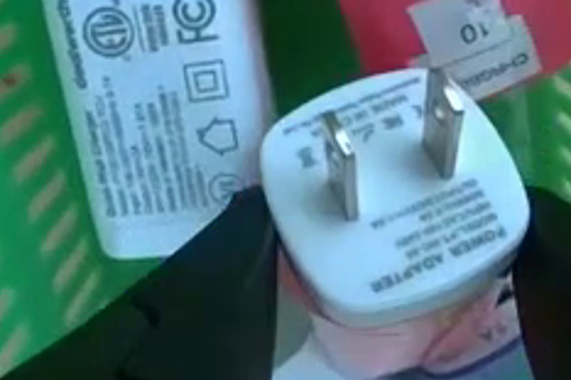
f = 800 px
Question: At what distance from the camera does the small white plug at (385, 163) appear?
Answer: 100 millimeters

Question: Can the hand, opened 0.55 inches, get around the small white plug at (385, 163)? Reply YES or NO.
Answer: NO

